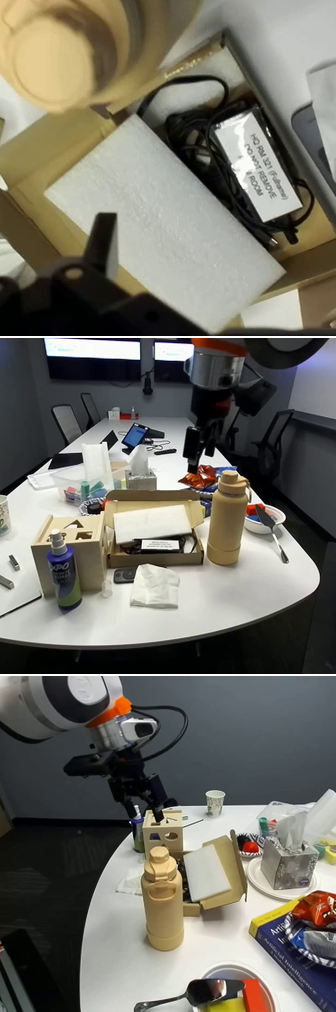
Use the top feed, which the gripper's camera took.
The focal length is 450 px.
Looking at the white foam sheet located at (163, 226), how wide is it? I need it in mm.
I'd put it at 112 mm.
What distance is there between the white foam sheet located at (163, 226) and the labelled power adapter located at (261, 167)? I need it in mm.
Approximately 109 mm.
